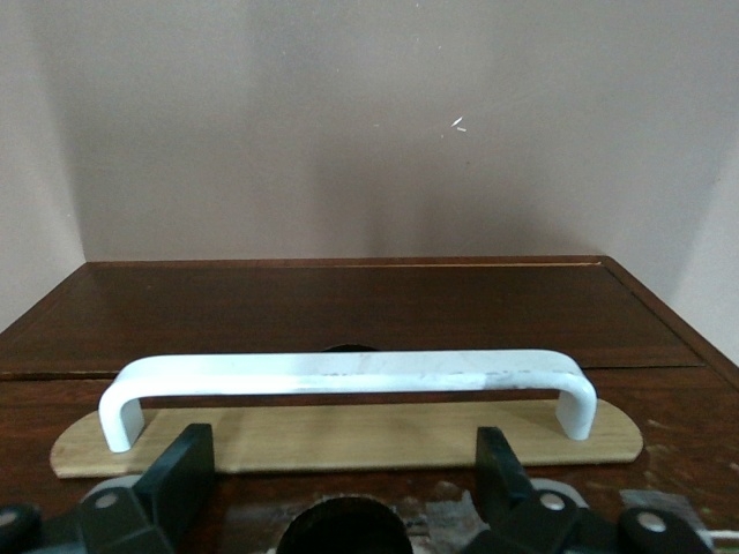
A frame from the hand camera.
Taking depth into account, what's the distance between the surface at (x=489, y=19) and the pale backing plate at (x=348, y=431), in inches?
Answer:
My estimate is 8.5 in.
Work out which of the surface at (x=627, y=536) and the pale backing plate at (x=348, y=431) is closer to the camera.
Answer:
The surface at (x=627, y=536) is nearer the lens.
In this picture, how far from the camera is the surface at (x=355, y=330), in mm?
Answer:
Approximately 230 mm.
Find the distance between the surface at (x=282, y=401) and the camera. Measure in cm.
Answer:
18.3 cm or so.
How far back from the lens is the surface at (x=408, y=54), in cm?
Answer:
I'd say 24.0 cm.
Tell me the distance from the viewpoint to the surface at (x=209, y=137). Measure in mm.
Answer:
Roughly 257 mm from the viewpoint.
